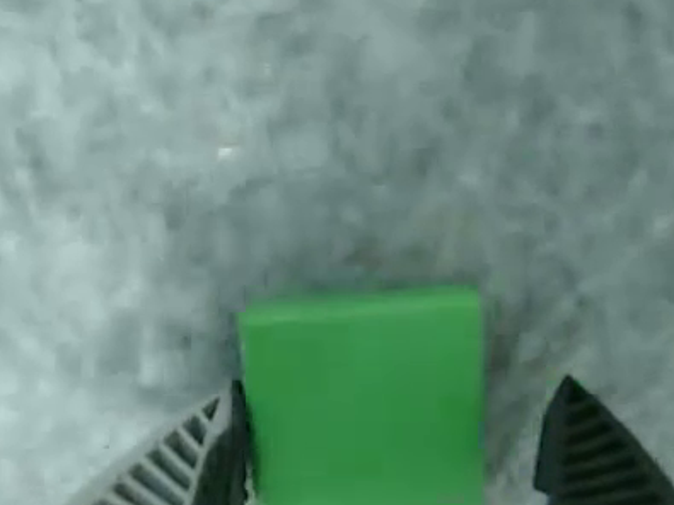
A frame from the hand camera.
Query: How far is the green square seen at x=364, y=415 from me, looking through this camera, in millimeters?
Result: 109 millimeters from the camera.
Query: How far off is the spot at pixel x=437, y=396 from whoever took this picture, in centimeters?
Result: 10.9 centimeters.
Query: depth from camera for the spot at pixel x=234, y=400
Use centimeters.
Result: Around 11.2 centimeters.
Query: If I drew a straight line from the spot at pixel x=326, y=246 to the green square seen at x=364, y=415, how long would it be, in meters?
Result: Roughly 0.025 meters.
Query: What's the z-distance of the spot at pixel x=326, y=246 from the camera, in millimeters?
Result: That's 114 millimeters.
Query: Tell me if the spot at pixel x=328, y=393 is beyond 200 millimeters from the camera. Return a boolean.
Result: false
